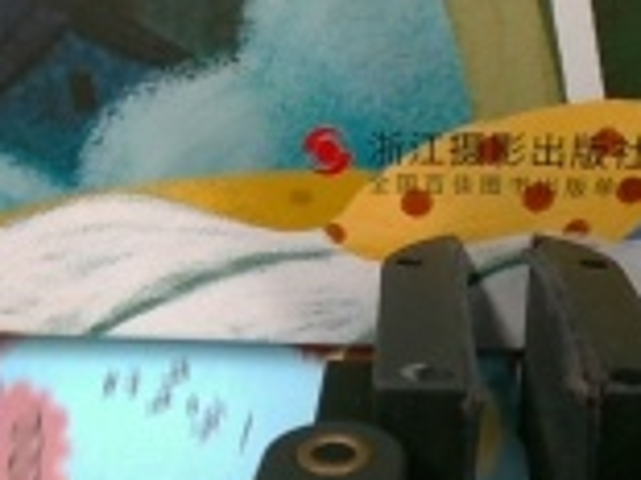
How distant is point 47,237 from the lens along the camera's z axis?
0.450 ft

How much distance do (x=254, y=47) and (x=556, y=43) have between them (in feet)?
0.126

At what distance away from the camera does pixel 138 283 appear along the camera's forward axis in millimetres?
139

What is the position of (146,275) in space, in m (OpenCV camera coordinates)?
(-0.026, 0.005, 0.138)

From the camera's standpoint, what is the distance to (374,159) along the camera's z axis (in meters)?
0.125

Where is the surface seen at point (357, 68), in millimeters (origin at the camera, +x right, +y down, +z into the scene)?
(5, -23, 121)

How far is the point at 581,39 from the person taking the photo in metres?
0.113

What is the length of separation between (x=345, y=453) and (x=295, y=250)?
0.071 metres

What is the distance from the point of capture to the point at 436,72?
11.8 centimetres

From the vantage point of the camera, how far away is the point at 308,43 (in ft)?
0.380

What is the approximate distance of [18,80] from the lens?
0.408 feet

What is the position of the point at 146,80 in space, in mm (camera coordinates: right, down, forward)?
(-22, -21, 120)

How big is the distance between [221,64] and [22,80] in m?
0.028

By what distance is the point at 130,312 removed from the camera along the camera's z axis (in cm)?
14.0

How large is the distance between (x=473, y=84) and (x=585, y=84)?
15mm

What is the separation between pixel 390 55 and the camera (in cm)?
11.9

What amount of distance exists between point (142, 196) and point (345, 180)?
2.9 centimetres
